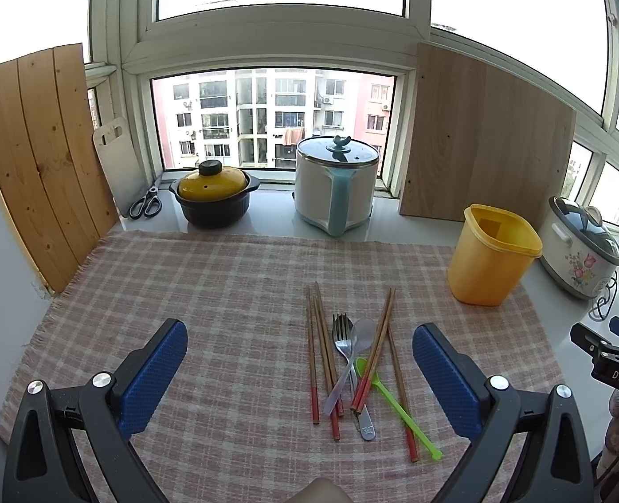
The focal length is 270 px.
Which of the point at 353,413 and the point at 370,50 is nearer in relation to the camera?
the point at 353,413

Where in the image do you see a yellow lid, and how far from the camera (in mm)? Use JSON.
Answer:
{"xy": [214, 196], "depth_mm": 494}

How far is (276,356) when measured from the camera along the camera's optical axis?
34.1 centimetres

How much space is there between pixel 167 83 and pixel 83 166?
324 mm

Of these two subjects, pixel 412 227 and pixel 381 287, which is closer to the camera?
pixel 381 287

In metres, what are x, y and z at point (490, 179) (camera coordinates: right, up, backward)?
(0.462, 0.178, -0.565)

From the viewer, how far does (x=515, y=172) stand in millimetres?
547

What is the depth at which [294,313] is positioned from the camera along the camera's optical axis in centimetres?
39.7

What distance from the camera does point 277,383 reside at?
31.1 centimetres

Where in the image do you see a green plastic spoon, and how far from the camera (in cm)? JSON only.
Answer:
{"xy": [403, 416], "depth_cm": 27.5}

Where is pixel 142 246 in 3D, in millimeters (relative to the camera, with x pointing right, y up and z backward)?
(-338, 8, -483)

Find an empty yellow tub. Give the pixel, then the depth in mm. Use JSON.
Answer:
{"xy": [491, 254], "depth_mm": 338}

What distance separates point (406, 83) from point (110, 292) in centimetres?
75.3

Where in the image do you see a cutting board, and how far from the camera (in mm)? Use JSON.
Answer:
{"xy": [117, 161], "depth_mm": 512}

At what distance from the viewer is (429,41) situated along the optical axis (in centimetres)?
43.2

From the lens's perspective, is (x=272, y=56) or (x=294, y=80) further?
(x=294, y=80)

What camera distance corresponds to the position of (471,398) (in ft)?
0.211

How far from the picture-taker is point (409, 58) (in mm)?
458

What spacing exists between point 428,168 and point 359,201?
0.203 m

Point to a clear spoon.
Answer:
[361, 336]

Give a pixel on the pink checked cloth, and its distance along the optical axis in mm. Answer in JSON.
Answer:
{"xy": [217, 303], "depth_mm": 400}

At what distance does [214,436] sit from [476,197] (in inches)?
28.48

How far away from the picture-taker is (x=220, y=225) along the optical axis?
0.543 m
